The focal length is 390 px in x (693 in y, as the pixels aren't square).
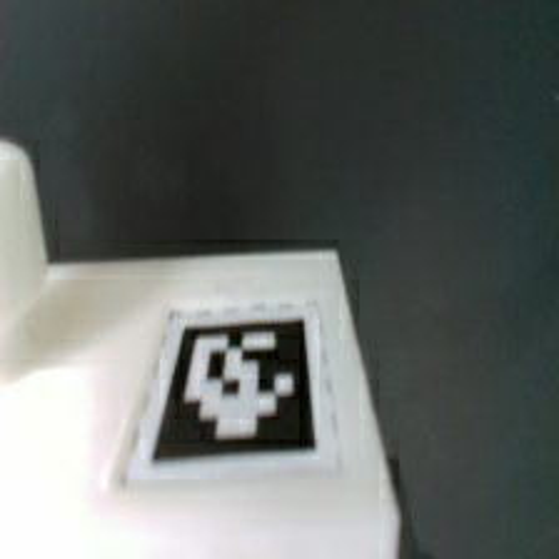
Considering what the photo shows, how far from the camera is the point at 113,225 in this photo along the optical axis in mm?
141

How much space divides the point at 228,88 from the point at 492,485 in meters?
0.15

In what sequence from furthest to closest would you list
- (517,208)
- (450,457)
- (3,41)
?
(450,457), (517,208), (3,41)

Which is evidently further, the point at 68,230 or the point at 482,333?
the point at 482,333

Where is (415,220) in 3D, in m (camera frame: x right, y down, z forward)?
(0.050, -0.012, 0.149)

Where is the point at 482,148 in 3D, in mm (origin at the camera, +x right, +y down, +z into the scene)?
(73, -26, 145)

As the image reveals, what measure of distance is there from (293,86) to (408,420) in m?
0.09

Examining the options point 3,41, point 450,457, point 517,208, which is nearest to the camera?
point 3,41

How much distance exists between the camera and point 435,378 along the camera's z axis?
0.17 metres

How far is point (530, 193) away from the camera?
150 mm

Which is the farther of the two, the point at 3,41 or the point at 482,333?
the point at 482,333

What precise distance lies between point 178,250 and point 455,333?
0.11 meters

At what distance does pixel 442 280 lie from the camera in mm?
155

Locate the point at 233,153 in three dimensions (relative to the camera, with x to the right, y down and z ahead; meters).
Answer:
(-0.018, -0.024, 0.138)

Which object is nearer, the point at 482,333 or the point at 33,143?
the point at 33,143

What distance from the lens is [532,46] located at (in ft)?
0.46

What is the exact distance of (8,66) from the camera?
0.13 meters

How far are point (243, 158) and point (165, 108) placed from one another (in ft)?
0.09

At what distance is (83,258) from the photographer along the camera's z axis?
5.58 inches

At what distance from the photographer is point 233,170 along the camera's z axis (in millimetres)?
140

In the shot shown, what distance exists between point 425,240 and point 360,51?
0.05 metres

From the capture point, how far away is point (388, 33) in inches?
5.28
